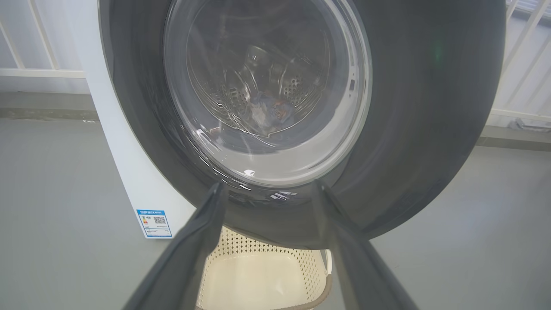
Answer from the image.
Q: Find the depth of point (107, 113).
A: 36.5 centimetres
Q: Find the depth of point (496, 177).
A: 101.8 centimetres
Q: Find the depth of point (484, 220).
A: 74.8 centimetres
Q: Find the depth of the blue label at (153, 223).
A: 52.1 centimetres
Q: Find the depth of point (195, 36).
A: 32.9 centimetres
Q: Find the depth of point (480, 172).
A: 104.8 centimetres
